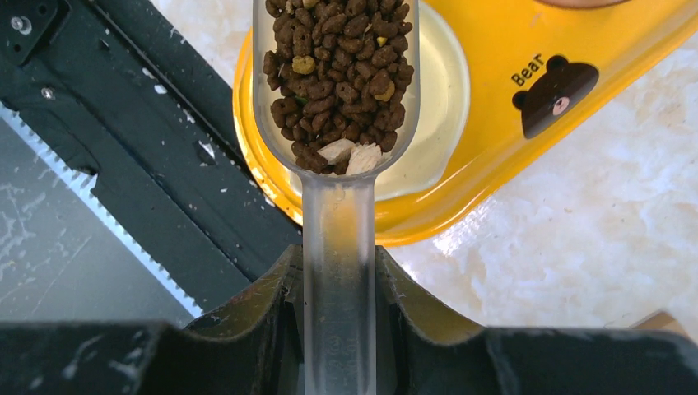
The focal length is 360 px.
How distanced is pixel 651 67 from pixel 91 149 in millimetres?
427

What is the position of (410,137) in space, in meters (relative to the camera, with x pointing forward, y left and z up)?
(0.120, -0.021, 0.021)

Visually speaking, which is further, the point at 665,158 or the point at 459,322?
the point at 665,158

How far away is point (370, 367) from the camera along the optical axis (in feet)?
0.397

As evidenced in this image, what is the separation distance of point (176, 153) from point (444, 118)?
216mm

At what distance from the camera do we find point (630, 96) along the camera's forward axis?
238 millimetres

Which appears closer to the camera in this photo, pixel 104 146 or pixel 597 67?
pixel 597 67

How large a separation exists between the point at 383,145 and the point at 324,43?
37 mm

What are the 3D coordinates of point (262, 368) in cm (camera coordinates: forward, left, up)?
(5.6, 1.4, -2.6)

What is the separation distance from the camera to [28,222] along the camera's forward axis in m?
0.322

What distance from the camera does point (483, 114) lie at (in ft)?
0.709

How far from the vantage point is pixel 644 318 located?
10.21 inches

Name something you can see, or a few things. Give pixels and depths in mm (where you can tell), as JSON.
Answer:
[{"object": "orange feeder", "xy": [536, 123], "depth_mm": 214}, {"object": "clear scoop", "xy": [339, 222]}]

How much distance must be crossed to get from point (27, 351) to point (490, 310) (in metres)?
0.291

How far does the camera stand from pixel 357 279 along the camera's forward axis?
0.386 ft

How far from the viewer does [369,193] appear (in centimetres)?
12.0

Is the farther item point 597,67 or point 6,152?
point 6,152

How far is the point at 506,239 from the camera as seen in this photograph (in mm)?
266
